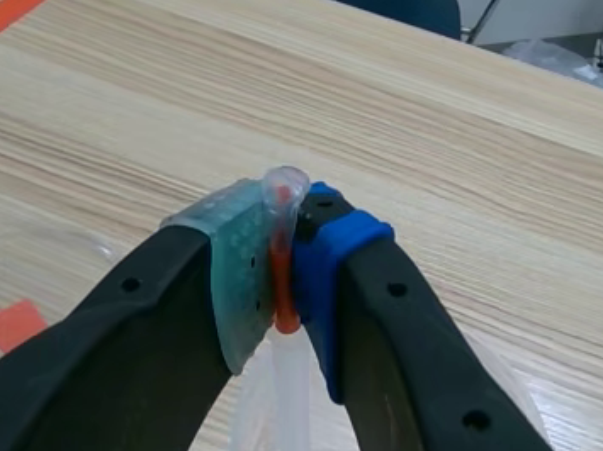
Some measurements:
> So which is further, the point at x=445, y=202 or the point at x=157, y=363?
The point at x=445, y=202 sits farther back.
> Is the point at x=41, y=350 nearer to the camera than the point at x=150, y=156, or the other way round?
The point at x=41, y=350 is in front.
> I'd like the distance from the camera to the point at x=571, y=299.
That's 0.31 meters.
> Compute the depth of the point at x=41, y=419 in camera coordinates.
About 0.07 meters.
